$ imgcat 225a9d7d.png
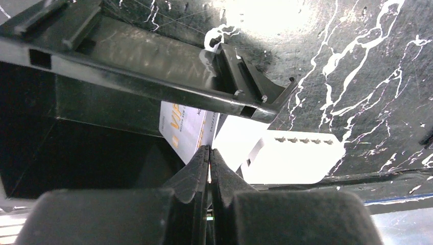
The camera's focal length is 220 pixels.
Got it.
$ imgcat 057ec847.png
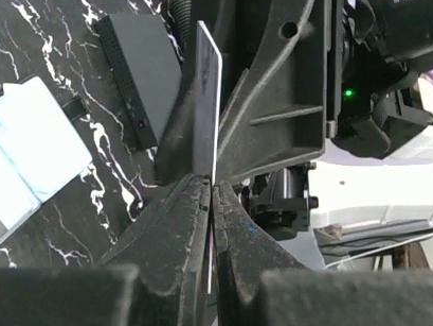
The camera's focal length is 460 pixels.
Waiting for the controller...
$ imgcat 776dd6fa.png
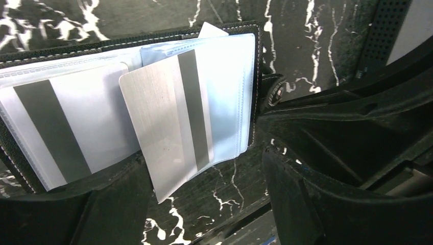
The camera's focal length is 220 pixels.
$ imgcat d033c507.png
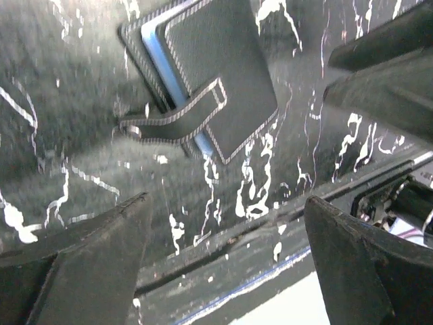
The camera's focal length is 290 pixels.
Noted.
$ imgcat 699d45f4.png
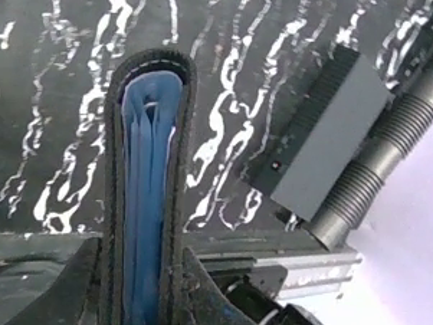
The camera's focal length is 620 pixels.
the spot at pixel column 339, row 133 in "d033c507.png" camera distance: 30.5 cm.
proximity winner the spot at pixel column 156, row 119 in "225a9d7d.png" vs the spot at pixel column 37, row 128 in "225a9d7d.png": The spot at pixel column 37, row 128 in "225a9d7d.png".
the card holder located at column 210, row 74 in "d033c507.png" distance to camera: 18.3 cm.
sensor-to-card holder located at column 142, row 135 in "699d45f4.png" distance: 12.5 cm.
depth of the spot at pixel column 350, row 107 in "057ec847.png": 32.3 cm.
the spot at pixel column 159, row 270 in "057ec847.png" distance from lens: 7.9 cm.
